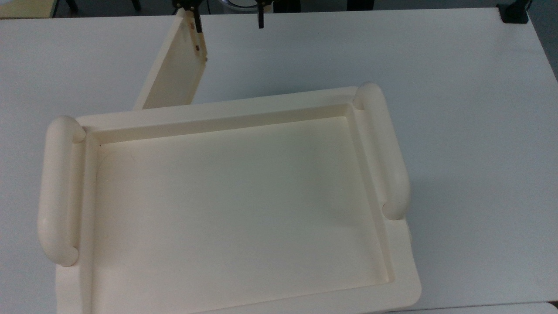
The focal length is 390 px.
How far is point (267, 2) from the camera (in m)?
0.559
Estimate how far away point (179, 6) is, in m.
0.539
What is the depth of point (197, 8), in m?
0.547
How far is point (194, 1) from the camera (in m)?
0.539
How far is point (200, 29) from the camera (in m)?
0.577
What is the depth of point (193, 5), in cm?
54.3
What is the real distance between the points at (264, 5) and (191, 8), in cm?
10.4
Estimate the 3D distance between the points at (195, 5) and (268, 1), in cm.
10.4
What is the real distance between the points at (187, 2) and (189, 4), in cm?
0.6
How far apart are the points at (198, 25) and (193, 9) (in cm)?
2.8
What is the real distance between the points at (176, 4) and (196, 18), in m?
0.035
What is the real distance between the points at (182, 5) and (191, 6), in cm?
1.2
